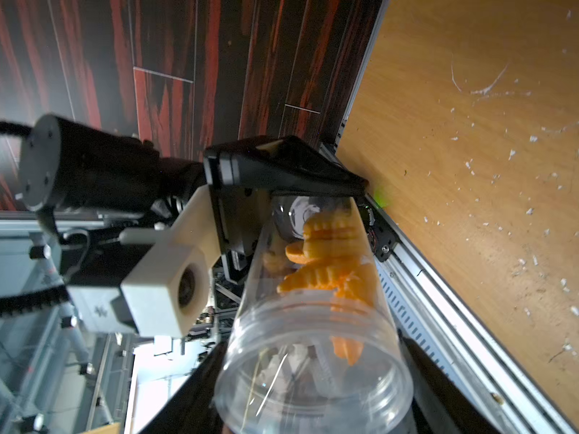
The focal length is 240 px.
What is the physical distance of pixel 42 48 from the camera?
0.486 meters

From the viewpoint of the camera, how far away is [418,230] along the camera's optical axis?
433 mm

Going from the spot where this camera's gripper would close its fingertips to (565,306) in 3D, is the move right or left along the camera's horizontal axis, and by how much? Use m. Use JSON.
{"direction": "right", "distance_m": 0.309}

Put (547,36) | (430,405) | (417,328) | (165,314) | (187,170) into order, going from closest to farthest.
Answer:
(430,405), (165,314), (187,170), (547,36), (417,328)

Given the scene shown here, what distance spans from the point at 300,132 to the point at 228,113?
204 millimetres

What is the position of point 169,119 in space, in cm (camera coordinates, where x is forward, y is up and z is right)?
(61.0, 21.8, -28.5)

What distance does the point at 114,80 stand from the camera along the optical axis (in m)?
0.540

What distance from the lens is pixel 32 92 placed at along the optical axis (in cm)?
52.0

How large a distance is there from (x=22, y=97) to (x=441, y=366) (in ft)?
2.964

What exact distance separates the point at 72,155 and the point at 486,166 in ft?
1.471

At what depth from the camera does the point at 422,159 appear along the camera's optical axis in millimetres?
427

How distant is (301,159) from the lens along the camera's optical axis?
15.9 cm

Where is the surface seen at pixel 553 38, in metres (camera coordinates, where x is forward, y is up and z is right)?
(0.261, 0.200, 0.316)

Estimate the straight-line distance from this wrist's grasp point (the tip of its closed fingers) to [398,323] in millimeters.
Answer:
456

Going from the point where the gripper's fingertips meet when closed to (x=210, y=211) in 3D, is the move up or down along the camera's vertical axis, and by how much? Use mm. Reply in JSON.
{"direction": "up", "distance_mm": 53}

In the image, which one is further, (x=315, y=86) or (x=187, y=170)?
(x=315, y=86)

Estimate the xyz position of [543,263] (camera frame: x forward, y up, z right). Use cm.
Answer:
(27.0, -5.3, 31.1)

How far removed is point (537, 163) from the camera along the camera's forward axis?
275 mm

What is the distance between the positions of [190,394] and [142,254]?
6.3 centimetres

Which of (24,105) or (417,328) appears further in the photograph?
(24,105)

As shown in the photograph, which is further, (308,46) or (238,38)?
(308,46)

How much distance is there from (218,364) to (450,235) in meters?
0.409

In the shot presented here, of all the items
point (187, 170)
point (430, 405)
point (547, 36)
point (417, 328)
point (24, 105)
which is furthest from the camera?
point (24, 105)

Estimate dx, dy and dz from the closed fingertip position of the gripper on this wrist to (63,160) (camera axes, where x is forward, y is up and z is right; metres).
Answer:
(0.051, 0.079, -0.134)

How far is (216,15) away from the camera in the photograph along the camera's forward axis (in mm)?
516

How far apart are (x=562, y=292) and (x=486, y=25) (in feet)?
1.161

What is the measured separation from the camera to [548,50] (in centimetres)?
26.5
